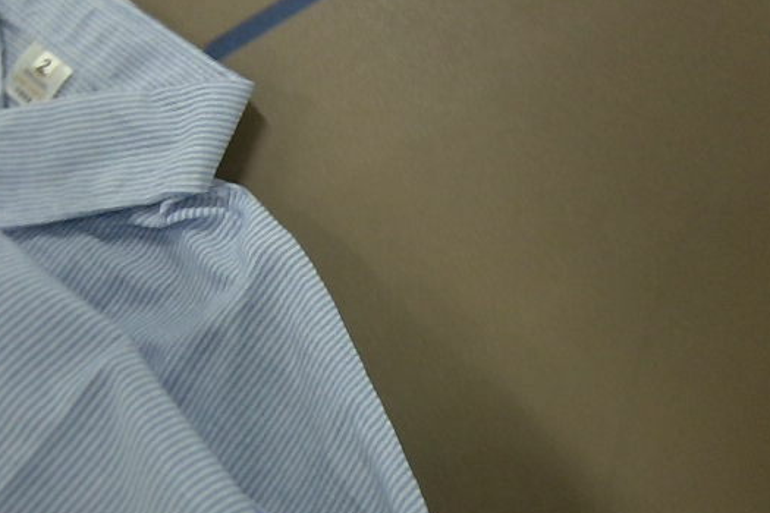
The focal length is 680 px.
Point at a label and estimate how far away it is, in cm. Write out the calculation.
Position in the image: (38, 75)
Opposite edges: (16, 102), (54, 55)
Size in pixels = √((54 - 16)² + (102 - 55)²) = 60 px
Physical size ≈ 2.3 cm
Depth = focal length · physical size / size in pixels = 680 · 2.3 / 60 = 26.1 cm
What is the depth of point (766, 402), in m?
0.212
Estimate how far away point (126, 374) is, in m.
0.184
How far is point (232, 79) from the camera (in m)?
0.243
